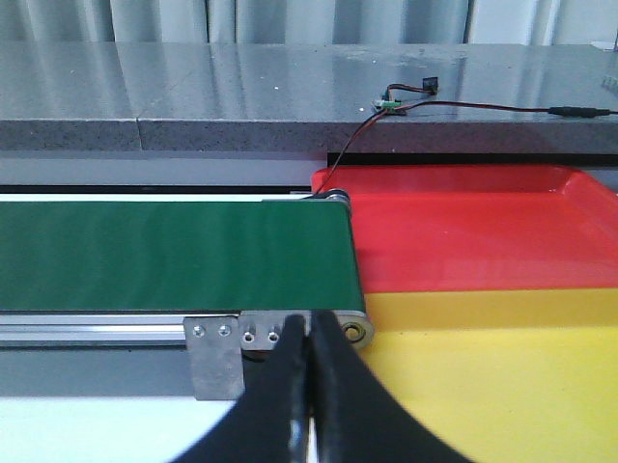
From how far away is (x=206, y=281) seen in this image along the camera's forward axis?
12.35 inches

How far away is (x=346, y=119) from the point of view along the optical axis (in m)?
0.550

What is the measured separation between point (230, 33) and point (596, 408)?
1.008m

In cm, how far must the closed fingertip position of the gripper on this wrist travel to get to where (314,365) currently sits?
2.7

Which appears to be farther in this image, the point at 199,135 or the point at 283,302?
the point at 199,135

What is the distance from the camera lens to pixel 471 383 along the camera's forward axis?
32.4cm

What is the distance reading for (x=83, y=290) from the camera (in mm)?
305

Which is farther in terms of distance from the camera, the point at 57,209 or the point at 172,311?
the point at 57,209

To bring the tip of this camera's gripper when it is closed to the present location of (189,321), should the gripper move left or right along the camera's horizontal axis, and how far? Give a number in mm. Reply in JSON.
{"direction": "left", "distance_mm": 73}

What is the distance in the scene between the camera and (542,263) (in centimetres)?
44.9

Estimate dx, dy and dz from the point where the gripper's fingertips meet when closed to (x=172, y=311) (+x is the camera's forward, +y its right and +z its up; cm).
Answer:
(17.2, -8.4, -2.3)

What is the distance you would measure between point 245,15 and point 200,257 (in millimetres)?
872

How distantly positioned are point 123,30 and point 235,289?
0.983m

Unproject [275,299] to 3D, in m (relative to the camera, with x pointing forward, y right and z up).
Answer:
(0.297, -0.019, -0.050)

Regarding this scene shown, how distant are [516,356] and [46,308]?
1.037ft

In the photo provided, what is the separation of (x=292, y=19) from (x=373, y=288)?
90.6cm

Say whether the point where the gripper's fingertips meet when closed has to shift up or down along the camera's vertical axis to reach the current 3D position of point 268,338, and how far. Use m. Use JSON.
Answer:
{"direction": "down", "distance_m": 0.039}

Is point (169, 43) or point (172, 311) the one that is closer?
point (172, 311)

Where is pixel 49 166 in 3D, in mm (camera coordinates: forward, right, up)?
(585, -313, 66)

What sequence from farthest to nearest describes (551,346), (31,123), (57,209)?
1. (31,123)
2. (57,209)
3. (551,346)

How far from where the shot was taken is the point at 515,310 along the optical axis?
0.368 metres

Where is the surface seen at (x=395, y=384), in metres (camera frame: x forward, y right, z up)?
(0.324, 0.061, -0.111)

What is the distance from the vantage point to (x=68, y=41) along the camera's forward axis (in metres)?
1.064

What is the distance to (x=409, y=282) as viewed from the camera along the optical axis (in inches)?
16.73

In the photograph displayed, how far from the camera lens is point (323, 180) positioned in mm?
554

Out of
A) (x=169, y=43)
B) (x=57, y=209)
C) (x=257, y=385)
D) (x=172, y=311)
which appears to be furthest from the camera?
(x=169, y=43)

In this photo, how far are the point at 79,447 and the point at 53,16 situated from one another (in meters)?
1.086
